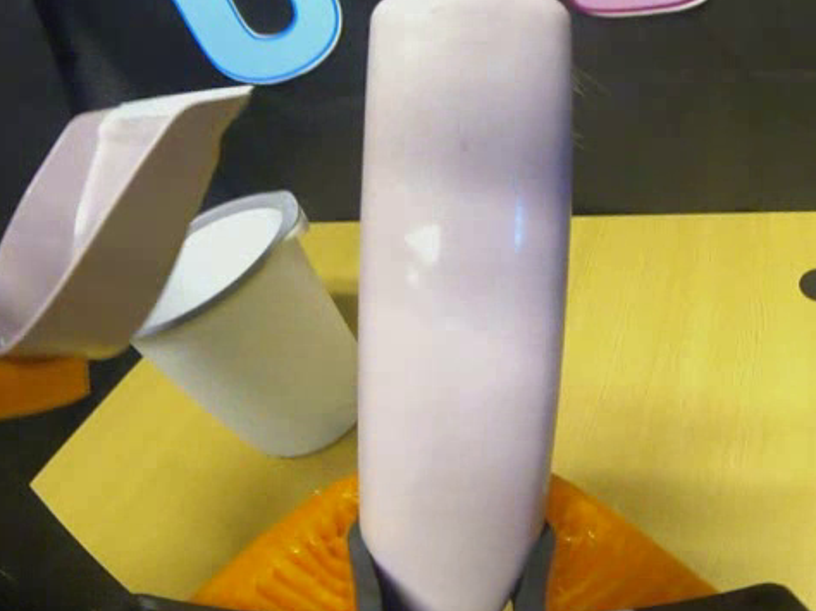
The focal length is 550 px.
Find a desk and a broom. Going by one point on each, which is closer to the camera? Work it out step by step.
Desk: at (744, 388), depth ≈ 41.9 cm
Broom: at (457, 303), depth ≈ 8.9 cm
Compare the depths: 8.9 < 41.9
Closer to the camera: broom
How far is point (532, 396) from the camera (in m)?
0.093
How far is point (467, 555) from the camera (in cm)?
9.1
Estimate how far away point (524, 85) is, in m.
0.089
